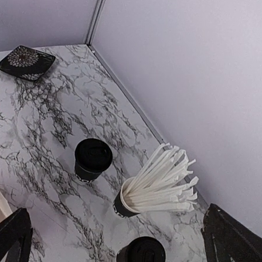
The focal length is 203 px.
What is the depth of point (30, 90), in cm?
67.3
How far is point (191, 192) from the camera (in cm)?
34.5
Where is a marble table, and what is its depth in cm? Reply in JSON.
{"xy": [39, 115], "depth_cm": 61.6}
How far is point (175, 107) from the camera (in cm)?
66.3
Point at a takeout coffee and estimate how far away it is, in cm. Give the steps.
Pixel: (92, 159)
Opposite edges: (75, 160), (112, 160)
Apparent size = 112 - 75 = 37 px
True size ≈ 8.4 cm
Depth = focal length * true size / apparent size = 203 * 8.4 / 37 = 46.1 cm
